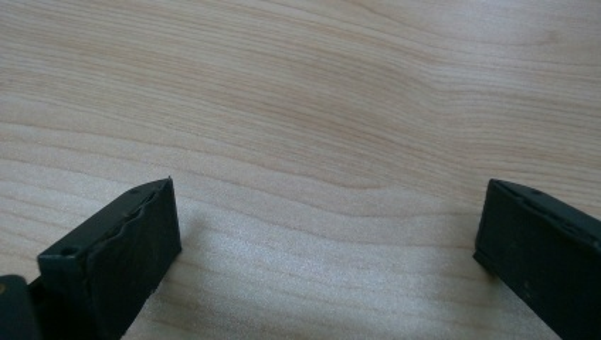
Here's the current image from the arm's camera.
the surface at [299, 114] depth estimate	11.7 cm.
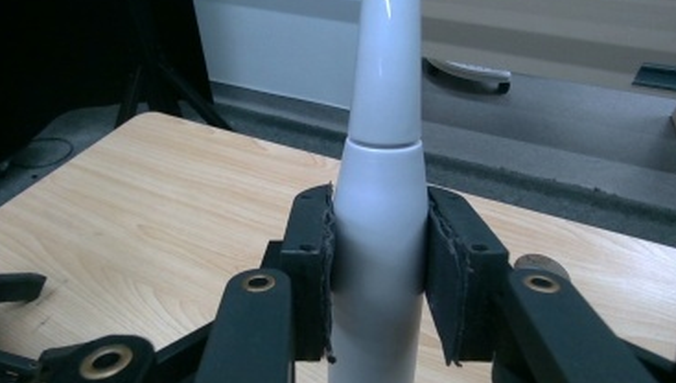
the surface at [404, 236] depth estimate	8.8 cm.
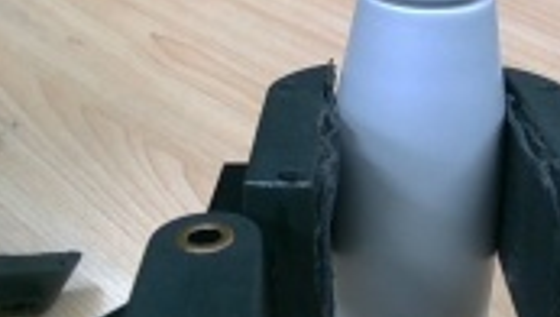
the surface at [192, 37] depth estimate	36.9 cm.
